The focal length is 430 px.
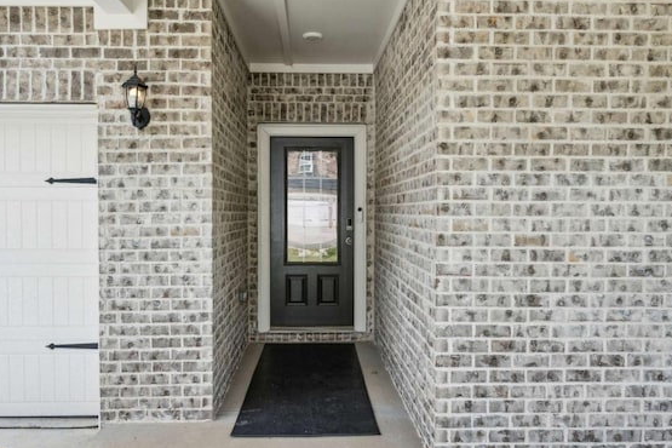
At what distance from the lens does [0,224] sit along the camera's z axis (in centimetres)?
295

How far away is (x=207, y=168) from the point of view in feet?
9.22

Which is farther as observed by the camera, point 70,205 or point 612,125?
point 70,205

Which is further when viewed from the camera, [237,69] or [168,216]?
[237,69]

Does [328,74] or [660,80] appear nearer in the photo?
[660,80]

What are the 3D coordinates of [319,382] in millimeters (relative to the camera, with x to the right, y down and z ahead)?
(-139, 1268, 3484)

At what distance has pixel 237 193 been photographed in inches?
154

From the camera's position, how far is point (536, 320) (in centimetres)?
237

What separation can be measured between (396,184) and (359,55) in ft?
5.28

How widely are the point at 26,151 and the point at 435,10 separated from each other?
2843 mm

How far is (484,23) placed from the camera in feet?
7.51

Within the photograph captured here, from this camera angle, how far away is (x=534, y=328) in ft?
7.78

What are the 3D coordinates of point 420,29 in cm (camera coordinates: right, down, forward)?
(51, -118, 262)

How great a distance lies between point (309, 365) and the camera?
12.7ft

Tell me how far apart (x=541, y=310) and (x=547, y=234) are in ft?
1.35

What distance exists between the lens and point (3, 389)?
2966 mm

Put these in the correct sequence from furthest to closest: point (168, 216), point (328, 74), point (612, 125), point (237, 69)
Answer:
point (328, 74), point (237, 69), point (168, 216), point (612, 125)

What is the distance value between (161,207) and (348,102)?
2.40 metres

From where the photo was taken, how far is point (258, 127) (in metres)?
4.46

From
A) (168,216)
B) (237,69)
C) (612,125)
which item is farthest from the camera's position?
(237,69)

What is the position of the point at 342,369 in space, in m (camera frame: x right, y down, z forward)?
(0.05, 1.26, 3.76)

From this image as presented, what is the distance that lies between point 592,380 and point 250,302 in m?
3.07

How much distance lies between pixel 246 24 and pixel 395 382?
311 cm
